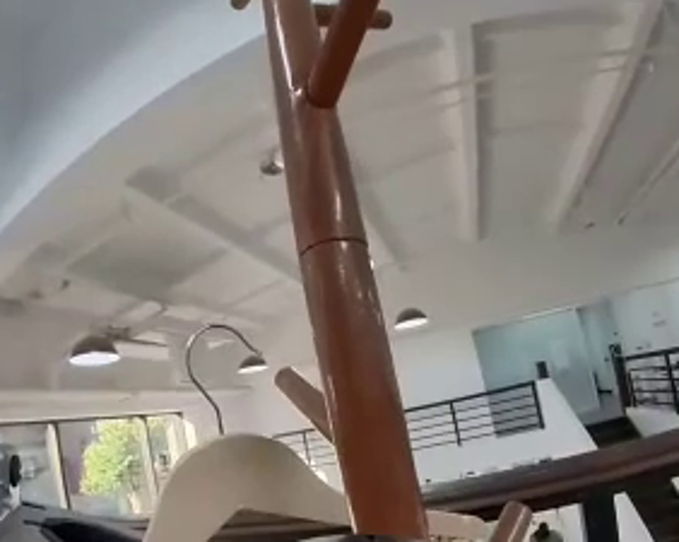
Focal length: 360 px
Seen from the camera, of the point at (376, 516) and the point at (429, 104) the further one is the point at (429, 104).
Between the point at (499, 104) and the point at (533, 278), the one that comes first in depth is the point at (499, 104).
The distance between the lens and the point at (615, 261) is 16.7 ft.
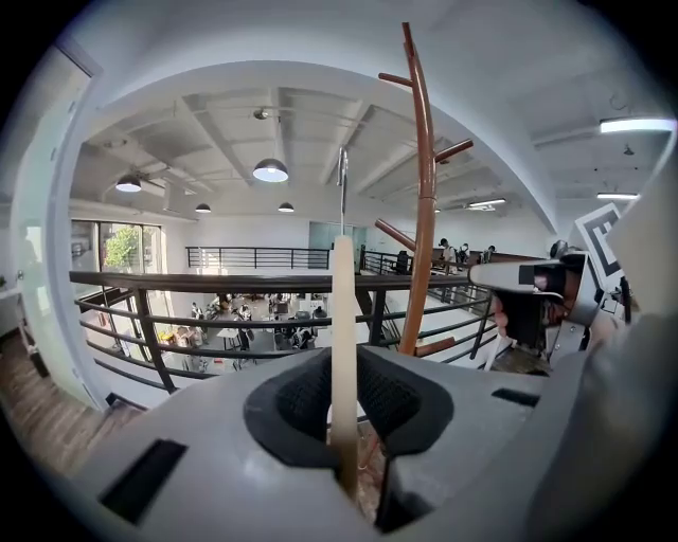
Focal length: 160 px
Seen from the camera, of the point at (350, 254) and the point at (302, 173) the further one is the point at (302, 173).
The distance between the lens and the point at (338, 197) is 19.5 ft.
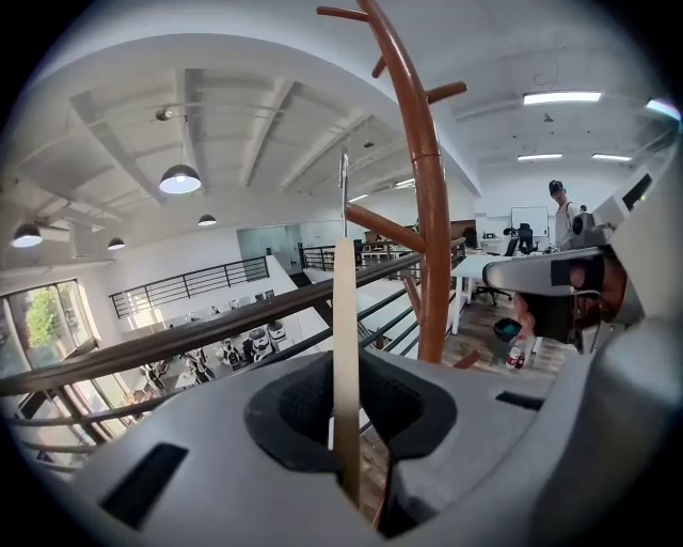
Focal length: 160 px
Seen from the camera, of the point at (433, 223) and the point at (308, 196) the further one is the point at (308, 196).
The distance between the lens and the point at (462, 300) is 6.9 ft.
